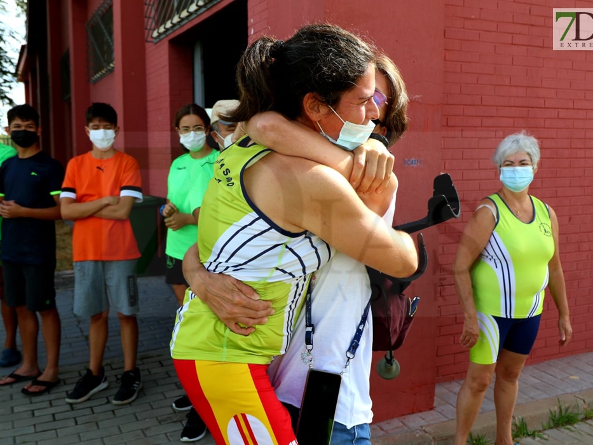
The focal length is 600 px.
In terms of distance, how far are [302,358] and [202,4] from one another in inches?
199

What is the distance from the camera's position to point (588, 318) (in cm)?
534

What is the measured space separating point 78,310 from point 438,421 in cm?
269

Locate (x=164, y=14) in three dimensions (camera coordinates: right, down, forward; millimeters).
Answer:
(-1608, -2536, 7340)

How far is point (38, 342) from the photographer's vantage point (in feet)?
19.4

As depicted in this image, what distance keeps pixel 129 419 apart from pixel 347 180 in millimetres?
3145

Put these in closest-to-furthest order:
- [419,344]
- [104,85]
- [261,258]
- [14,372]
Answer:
[261,258] < [419,344] < [14,372] < [104,85]

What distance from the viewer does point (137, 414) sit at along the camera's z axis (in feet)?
13.9

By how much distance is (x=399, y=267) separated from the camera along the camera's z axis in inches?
67.0

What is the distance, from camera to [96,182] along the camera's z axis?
441cm

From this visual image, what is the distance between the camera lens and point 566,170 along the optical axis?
16.5ft

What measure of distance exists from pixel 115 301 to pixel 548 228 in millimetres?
3017

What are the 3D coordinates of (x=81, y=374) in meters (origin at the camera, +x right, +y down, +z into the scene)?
(-1.78, 1.26, 4.96)

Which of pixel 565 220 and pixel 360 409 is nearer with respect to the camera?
pixel 360 409

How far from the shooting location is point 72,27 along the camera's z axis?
11.9m

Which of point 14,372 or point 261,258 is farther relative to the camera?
point 14,372

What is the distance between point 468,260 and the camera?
137 inches

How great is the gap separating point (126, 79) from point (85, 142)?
16.0 feet

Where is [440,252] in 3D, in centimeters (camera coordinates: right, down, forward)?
(107, 22, 442)

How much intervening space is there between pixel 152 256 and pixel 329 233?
13.1 ft

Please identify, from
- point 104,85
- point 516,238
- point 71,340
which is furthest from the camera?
point 104,85

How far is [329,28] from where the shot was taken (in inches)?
68.8

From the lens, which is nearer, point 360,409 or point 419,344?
point 360,409
